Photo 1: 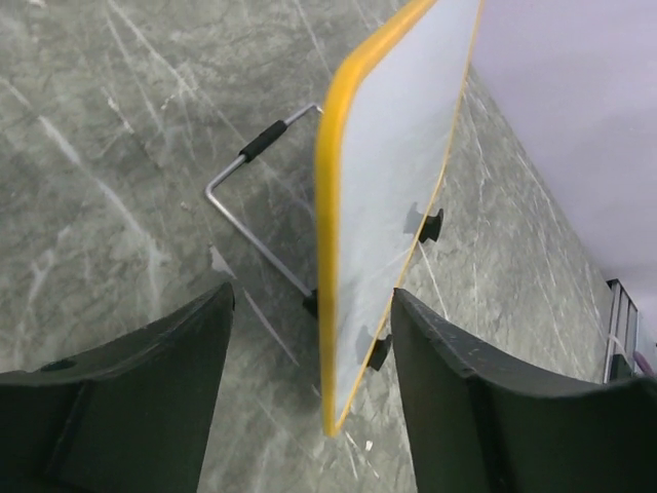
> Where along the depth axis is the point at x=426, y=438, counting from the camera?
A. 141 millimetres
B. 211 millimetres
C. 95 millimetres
C. 95 millimetres
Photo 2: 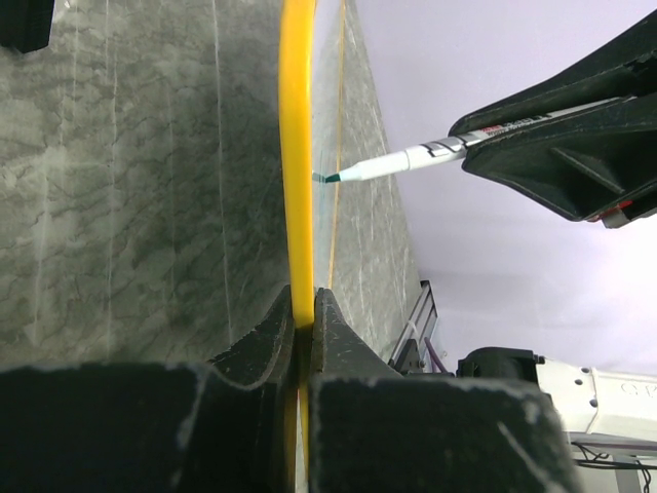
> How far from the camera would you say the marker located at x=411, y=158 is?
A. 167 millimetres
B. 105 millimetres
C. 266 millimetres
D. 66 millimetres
A. 167 millimetres
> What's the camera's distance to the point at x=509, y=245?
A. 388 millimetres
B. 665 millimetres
B. 665 millimetres
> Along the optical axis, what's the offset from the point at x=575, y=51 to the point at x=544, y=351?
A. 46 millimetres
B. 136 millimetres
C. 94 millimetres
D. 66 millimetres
B. 136 millimetres
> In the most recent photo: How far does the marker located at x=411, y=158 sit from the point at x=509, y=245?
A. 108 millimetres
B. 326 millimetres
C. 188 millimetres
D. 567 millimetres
D. 567 millimetres
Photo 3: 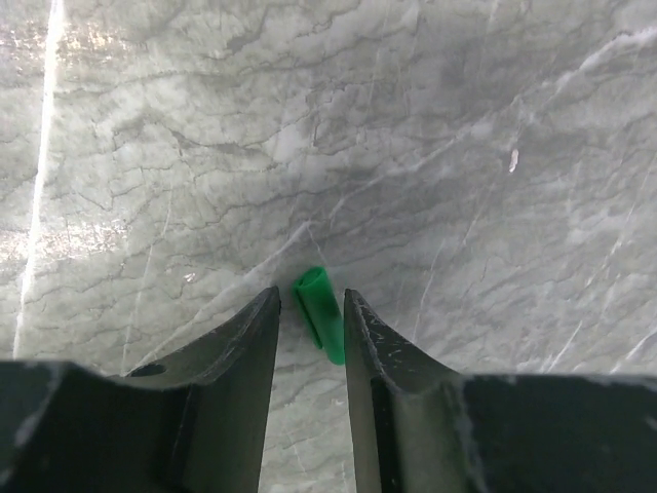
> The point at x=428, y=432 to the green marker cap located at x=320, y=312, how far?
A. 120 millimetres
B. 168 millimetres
A. 120 millimetres
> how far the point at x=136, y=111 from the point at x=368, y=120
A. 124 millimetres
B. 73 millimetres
B. 73 millimetres
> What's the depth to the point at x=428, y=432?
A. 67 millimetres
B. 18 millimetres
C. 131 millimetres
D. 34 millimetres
D. 34 millimetres
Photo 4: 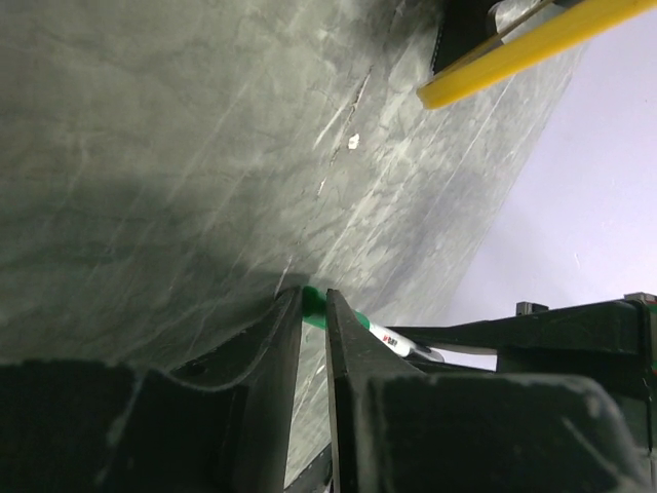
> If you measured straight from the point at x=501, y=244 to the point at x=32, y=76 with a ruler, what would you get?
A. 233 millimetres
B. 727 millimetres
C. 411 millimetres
B. 727 millimetres
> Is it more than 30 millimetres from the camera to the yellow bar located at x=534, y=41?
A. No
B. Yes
B. Yes
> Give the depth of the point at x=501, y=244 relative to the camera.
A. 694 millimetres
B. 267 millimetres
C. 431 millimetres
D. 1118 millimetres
A. 694 millimetres
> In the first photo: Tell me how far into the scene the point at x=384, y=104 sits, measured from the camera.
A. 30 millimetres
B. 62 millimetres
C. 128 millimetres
C. 128 millimetres
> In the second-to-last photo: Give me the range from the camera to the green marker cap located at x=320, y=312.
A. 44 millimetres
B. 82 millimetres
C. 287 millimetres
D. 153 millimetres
D. 153 millimetres
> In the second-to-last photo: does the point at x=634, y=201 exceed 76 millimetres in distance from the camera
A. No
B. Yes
B. Yes
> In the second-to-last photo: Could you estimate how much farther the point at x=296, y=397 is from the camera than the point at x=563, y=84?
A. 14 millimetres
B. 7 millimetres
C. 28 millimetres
C. 28 millimetres
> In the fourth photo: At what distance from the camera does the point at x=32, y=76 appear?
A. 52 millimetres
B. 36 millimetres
A. 52 millimetres
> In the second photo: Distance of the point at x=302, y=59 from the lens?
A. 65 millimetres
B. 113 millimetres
A. 65 millimetres
